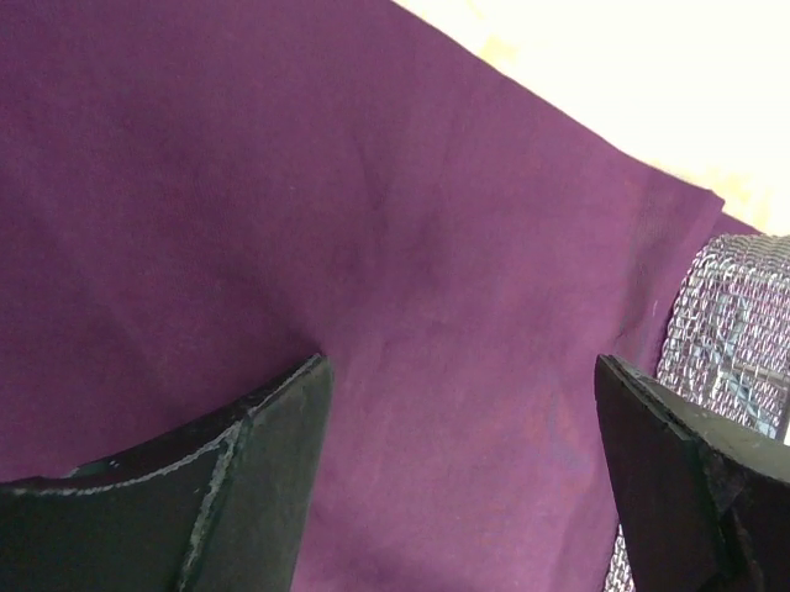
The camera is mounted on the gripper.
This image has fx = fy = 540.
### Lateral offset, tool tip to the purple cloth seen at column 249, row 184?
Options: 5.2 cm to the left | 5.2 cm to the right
5.2 cm to the left

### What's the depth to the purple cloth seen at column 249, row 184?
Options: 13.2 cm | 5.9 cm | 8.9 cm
13.2 cm

